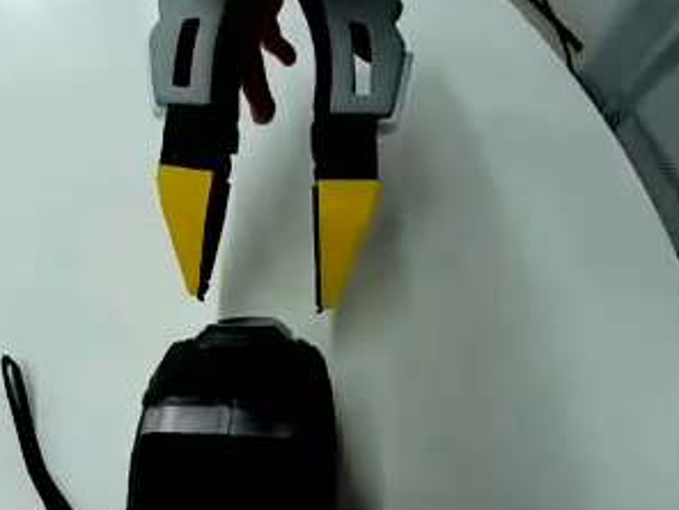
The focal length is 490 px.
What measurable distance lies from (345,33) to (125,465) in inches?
7.22

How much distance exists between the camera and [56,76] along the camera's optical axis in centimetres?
33.9

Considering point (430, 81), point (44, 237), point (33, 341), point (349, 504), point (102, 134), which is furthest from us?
point (430, 81)

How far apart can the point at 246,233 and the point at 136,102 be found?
152 millimetres

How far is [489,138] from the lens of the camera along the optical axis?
0.294m

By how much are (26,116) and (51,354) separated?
220mm

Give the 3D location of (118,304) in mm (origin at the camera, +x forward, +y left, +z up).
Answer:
(209, 102, -21)

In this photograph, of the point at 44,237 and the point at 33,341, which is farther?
the point at 44,237

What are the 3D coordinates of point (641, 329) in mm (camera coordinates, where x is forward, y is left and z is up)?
(218, -159, -31)

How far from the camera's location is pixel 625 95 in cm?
36.9

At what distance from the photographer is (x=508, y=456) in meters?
0.177

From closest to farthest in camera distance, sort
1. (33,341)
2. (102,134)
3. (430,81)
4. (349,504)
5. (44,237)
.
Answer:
1. (349,504)
2. (33,341)
3. (44,237)
4. (102,134)
5. (430,81)

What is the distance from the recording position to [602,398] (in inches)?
7.64

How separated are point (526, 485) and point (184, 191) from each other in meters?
0.174

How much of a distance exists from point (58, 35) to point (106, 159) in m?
0.244

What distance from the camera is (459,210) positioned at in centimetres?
25.4

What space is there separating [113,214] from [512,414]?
220 millimetres

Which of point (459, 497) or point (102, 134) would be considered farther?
point (102, 134)

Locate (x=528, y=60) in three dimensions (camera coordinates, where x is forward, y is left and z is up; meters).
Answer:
(0.368, -0.163, 0.166)

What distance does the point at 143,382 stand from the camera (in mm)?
186

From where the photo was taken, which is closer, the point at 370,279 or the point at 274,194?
the point at 370,279

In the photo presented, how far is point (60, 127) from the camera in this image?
29.4 cm

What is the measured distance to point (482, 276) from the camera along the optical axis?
0.751 ft
